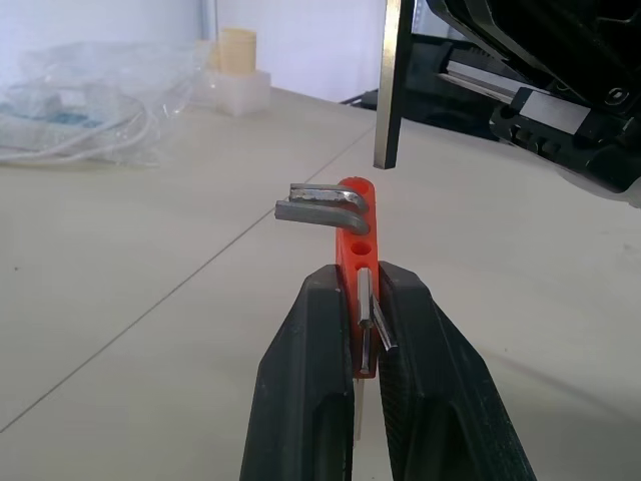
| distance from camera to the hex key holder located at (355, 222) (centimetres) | 8.5 |
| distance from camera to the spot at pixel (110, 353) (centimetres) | 24.7 |
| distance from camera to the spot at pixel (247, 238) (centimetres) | 35.9 |
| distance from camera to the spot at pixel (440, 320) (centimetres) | 7.1 |
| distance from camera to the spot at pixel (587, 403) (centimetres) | 25.3 |
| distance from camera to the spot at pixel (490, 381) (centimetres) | 6.4 |
